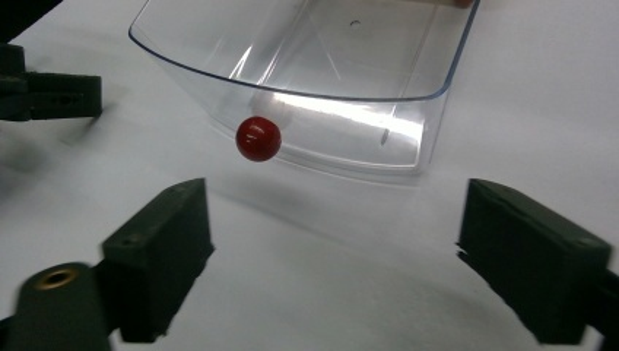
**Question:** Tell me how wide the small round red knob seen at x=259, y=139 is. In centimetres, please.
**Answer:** 1.7 centimetres

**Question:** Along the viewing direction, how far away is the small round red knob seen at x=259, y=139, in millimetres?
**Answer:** 118 millimetres

